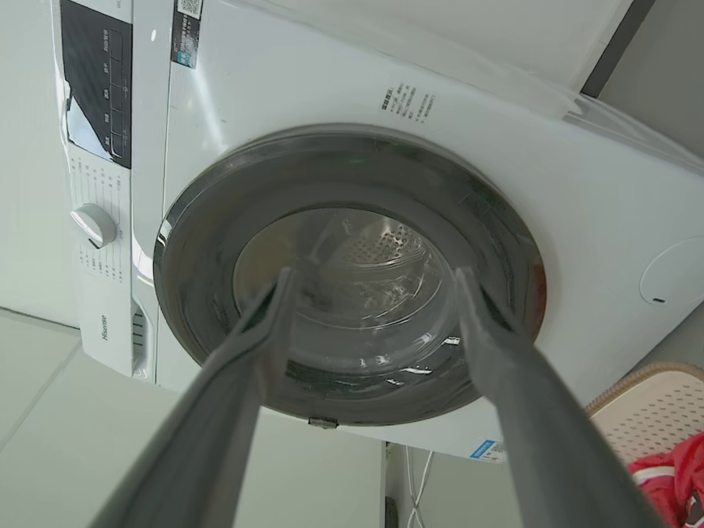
**Question:** Is the surface at x=664, y=207 more than 9.8 inches from where the picture was taken? True or false?
**Answer:** true

**Question:** Which lies at the greater depth: the surface at x=474, y=30 or the surface at x=662, y=468?
**Answer:** surface at x=474, y=30

**Question:** Depth reading at the surface at x=230, y=122? Measure in inches.
**Answer:** 16.3

**Question:** Please report the distance between the lens and the surface at x=337, y=172. Measure in inches.
**Answer:** 15.7

**Question:** Please report the distance between the lens and the surface at x=147, y=74. Measure in inches.
**Answer:** 15.6

**Question:** If you stretched a string from the surface at x=662, y=468 straight to the surface at x=337, y=172, how long would it be? Measure in inches.
**Answer:** 21.5

**Question:** Estimate the camera's range to the surface at x=555, y=191. Measure in inches.
**Answer:** 16.9

